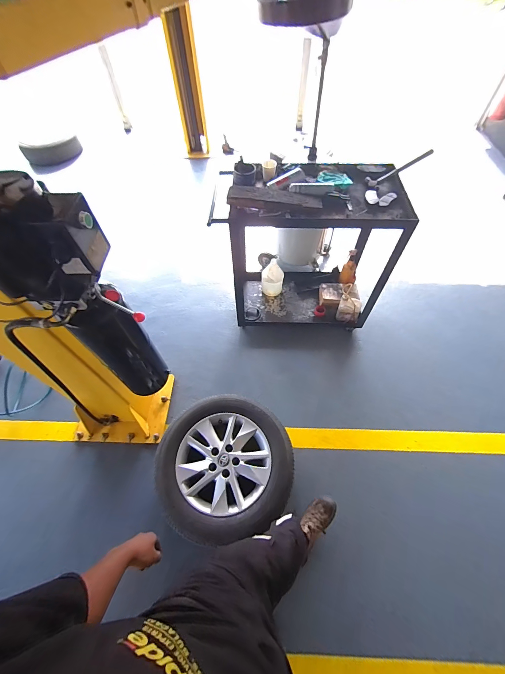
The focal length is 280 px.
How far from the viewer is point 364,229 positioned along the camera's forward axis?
69.88 inches

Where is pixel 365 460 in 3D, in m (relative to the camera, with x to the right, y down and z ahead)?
(0.590, 0.643, 1.480)

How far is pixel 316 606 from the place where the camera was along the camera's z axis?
129.1 centimetres

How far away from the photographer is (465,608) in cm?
129.4

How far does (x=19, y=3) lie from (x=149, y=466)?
1638 millimetres

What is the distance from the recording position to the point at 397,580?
1.330 meters

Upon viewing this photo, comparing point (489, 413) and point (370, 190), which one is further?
point (489, 413)

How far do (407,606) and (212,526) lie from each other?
0.984 m

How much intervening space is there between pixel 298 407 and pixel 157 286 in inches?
52.81

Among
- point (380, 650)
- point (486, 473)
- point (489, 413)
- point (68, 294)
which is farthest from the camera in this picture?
point (489, 413)

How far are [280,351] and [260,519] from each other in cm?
93.1

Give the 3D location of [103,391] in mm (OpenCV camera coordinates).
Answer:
(-793, 290, 1516)

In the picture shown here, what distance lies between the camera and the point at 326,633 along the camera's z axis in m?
1.237

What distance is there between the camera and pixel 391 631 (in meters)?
1.251

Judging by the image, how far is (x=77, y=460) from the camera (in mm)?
1518

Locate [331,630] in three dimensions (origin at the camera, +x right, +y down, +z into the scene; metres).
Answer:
(0.344, 1.280, 1.240)

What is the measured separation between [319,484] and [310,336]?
848 millimetres

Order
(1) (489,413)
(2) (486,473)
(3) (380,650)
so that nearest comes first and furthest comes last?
(3) (380,650) → (2) (486,473) → (1) (489,413)

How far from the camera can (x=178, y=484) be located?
1.256m

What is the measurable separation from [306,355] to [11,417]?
1650 millimetres

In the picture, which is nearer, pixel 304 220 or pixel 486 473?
pixel 304 220

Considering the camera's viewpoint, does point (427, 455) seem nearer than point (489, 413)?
Yes

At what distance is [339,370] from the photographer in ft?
5.568
